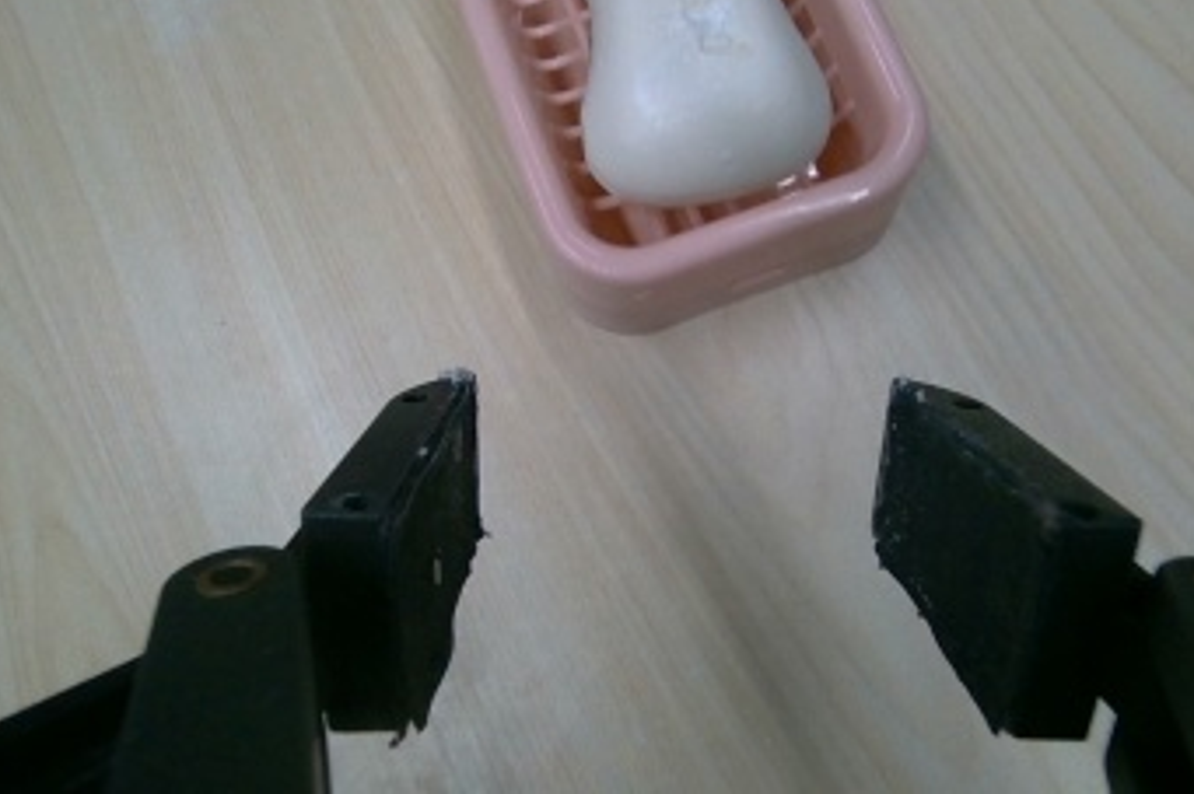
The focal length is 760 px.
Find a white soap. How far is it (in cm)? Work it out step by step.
Location: (705, 113)
Opposite edges: (590, 82), (817, 68)
Apparent span = sqrt((817 - 590)^2 + (82 - 68)^2) = 227 px
Actual span ≈ 4.5 cm
Depth = focal length * actual span / apparent span = 760 * 4.5 / 227 = 15.1 cm
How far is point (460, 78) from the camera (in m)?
0.20
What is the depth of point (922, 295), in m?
0.18
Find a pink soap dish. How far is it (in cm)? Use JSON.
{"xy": [653, 264], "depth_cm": 15.5}
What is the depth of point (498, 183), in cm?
19.6
